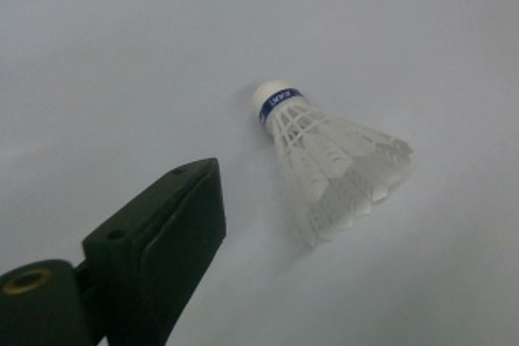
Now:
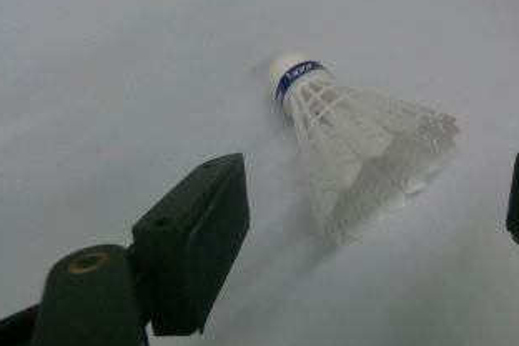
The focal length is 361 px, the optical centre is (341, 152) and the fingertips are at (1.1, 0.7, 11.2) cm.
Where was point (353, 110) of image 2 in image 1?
[322, 136]
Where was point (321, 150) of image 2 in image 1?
[296, 168]
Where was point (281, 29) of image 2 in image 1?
[264, 56]
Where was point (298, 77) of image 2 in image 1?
[278, 103]
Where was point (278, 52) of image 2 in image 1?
[261, 78]
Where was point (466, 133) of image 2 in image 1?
[418, 153]
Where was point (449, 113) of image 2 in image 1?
[403, 138]
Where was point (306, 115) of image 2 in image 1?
[284, 137]
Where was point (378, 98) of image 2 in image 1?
[344, 126]
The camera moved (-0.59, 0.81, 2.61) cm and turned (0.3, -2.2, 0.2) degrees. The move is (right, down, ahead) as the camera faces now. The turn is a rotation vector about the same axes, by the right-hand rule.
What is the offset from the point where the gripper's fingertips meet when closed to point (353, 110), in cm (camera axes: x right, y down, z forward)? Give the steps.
Same point in image 1: (322, 136)
Lens distortion: small
Without the rotation = (322, 136) rotated by (-0.3, 2.2, -0.2) degrees = (336, 138)
Parallax in y = 138 - 110 = 28 px
Pixels from centre = 138 - 152 = -14 px
Depth = (focal length * move down - pixels from centre * move ahead) / parallax = (361 * 0.81 - (-14) * 2.61) / 28 = (292.41 - (-36.54)) / 28 = 328.95 / 28 = 11.7 cm
Right of the camera = (x - centre x) * depth / focal length = (353 - 341) * 11.7 / 361 = 0.4 cm
Down from the camera = (y - centre y) * depth / focal length = (110 - 152) * 11.7 / 361 = -1.4 cm
From the fingertips = (right, down, depth) - fingertips = (0.4, -1.4, 11.7) - (1.1, 0.7, 11.2) = (-0.7, -2.1, 0.5) cm
Between the fingers? maybe
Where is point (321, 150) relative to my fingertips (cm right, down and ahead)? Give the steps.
Same point in image 1: (296, 168)
Lens distortion: small
Without the rotation = (296, 168) rotated by (-0.3, 2.2, -0.2) degrees = (310, 170)
Parallax in y = 170 - 150 = 20 px
Pixels from centre = 170 - 152 = 18 px
Depth = (focal length * move down - pixels from centre * move ahead) / parallax = (361 * 0.81 - 18 * 2.61) / 20 = (292.41 - 46.98) / 20 = 245.43 / 20 = 12.3 cm
Right of the camera = (x - centre x) * depth / focal length = (321 - 341) * 12.3 / 361 = -0.7 cm
Down from the camera = (y - centre y) * depth / focal length = (150 - 152) * 12.3 / 361 = -0.1 cm
From the fingertips = (right, down, depth) - fingertips = (-0.7, -0.1, 12.3) - (1.1, 0.7, 11.2) = (-1.8, -0.8, 1.1) cm
Between the fingers? maybe
